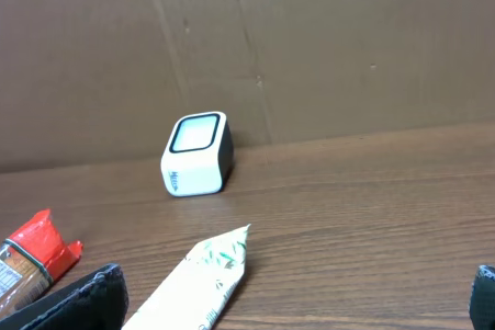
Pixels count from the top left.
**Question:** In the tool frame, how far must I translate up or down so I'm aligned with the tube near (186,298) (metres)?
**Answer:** Down 0.165 m

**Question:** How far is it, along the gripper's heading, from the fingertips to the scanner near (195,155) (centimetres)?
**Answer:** 39.4 cm

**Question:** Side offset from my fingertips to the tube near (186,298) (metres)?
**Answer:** Left 0.094 m

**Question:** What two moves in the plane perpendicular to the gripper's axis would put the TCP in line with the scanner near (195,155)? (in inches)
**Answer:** Left 5.8 in; down 5.6 in

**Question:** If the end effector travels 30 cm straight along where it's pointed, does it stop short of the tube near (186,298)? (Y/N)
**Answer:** N

